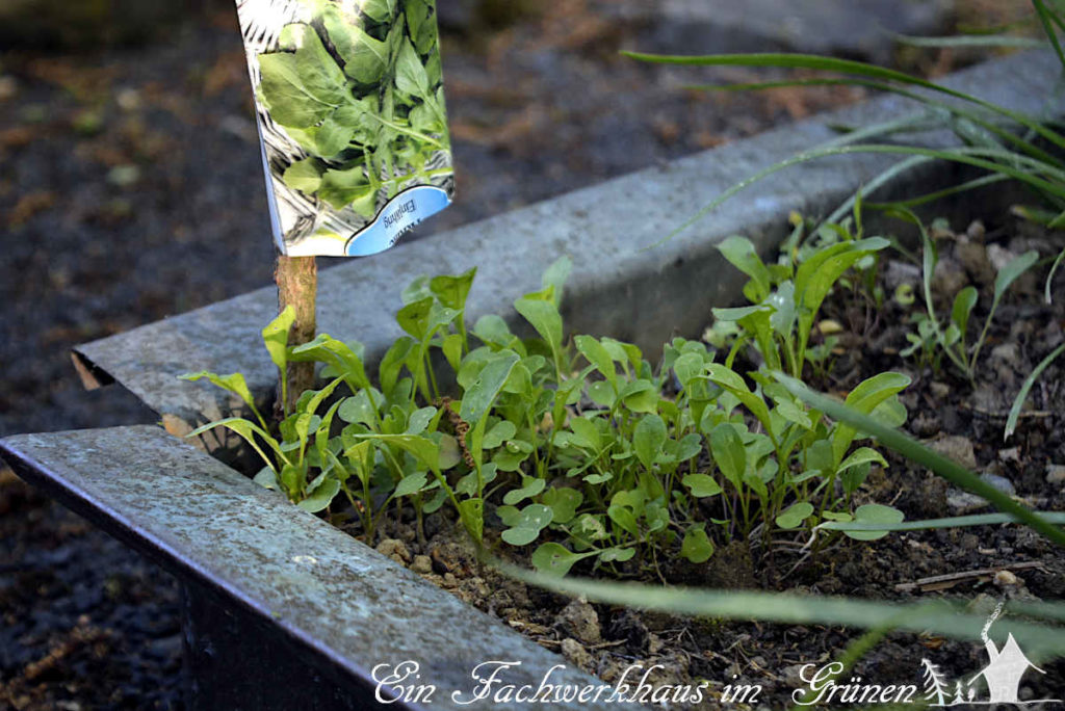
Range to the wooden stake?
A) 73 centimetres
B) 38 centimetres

A) 73 centimetres

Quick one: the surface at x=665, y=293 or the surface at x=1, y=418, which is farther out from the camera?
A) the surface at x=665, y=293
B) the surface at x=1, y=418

B) the surface at x=1, y=418

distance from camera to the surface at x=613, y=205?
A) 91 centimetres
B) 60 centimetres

A) 91 centimetres

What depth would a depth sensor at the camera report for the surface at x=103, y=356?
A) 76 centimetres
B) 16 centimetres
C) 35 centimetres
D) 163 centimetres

A) 76 centimetres

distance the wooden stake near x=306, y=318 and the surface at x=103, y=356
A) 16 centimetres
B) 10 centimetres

B) 10 centimetres

